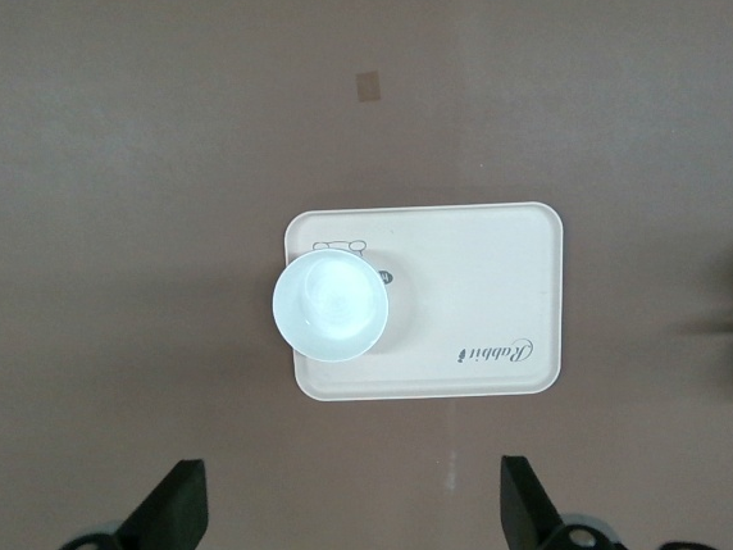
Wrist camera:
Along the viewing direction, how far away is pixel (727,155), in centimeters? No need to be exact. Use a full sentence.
The depth of pixel (727,155) is 52 centimeters.
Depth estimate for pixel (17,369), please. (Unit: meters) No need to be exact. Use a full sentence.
The range from the camera to pixel (17,369) is 0.61 meters.
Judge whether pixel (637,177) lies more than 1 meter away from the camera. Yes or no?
no
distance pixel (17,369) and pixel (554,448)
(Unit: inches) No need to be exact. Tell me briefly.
Straight-line distance, pixel (17,369) to pixel (554,448): 26 inches.
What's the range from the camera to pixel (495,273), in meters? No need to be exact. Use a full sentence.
The depth of pixel (495,273) is 0.55 meters.
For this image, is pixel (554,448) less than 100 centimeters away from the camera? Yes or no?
yes
